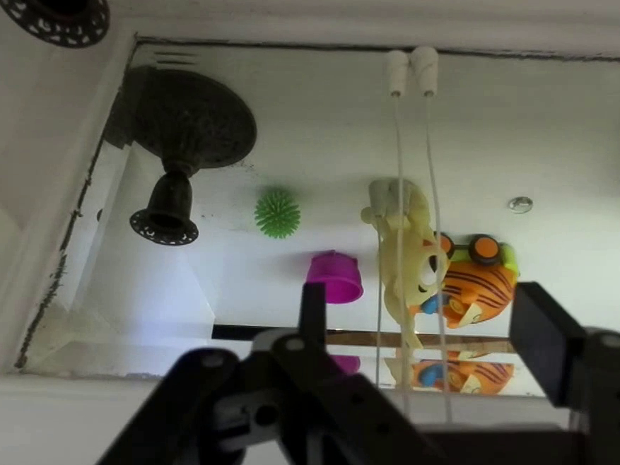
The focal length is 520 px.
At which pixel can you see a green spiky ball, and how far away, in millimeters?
[276, 213], 416 millimeters

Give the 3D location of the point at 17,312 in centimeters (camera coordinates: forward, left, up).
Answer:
(20.8, 11.5, -3.1)

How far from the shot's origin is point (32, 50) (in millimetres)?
267

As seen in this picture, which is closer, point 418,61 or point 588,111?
point 418,61

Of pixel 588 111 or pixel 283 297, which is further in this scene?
pixel 283 297

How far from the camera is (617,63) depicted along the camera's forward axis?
292 mm

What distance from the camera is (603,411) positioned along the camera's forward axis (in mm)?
89

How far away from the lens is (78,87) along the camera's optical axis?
0.890ft

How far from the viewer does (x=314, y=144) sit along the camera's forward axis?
0.372 meters

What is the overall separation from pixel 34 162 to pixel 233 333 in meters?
0.490

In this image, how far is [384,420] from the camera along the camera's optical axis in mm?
88

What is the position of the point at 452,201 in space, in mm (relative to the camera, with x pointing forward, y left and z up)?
(418, -116, 26)

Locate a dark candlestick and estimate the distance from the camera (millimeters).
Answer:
(197,117), 342 millimeters

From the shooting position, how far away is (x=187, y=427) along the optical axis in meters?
0.094

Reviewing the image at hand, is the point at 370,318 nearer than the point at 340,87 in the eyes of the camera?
No

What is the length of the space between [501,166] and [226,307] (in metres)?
0.391

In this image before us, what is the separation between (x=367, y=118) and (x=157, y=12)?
5.56 inches

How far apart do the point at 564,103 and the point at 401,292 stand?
0.158 m

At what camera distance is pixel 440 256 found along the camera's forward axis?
0.370 metres
